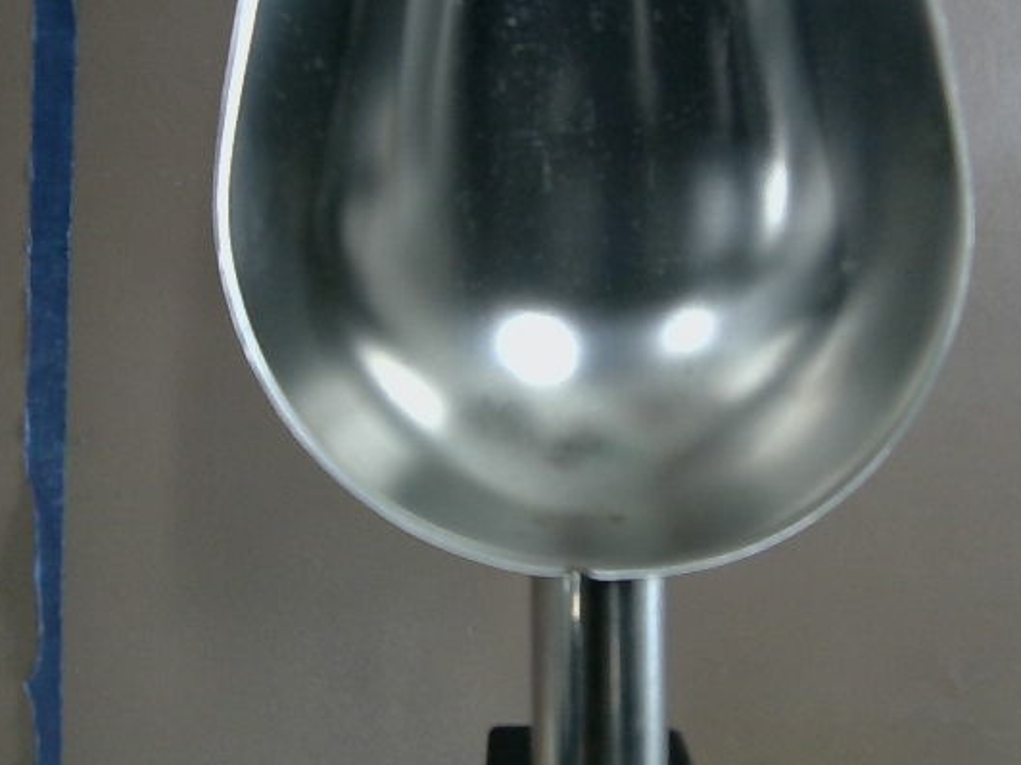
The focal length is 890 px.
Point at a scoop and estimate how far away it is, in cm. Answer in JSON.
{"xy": [592, 188], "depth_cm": 15.0}
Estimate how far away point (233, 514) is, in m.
0.254
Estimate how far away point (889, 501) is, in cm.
30.7
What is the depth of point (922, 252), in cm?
15.7
